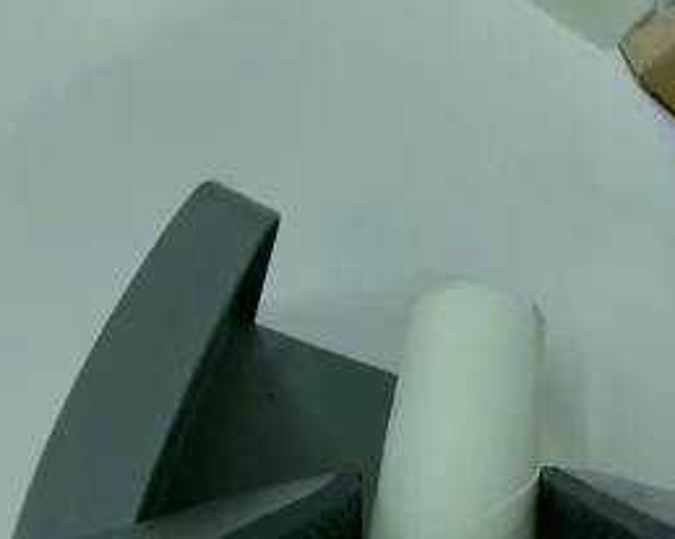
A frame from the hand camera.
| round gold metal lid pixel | Not in the image |
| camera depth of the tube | 7.6 cm |
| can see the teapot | No |
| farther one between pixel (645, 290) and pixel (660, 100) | Pixel (660, 100) |
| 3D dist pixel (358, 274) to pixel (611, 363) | 19.8 cm |
